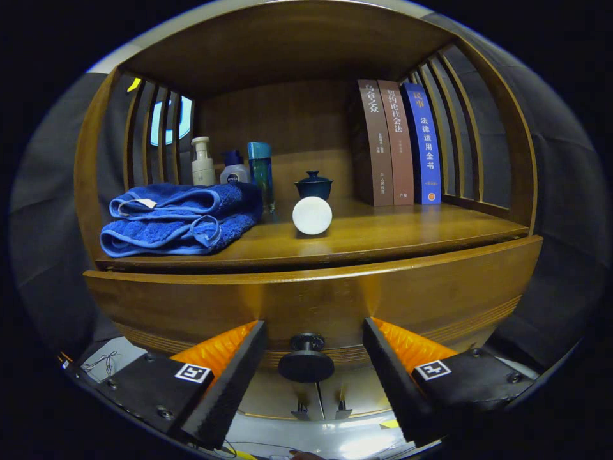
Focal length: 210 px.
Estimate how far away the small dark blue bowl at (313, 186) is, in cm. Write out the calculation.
True span ≈ 6.5 cm
Edge pixels: (294, 183), (330, 185)
Apparent span = √((330 − 294)² + (185 − 183)²) = 36 px
Distance from the camera = focal length × true span / apparent span = 210 × 6.5 / 36 = 37.9 cm
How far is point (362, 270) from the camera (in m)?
0.123
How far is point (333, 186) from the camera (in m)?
0.476
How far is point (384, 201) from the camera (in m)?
0.323
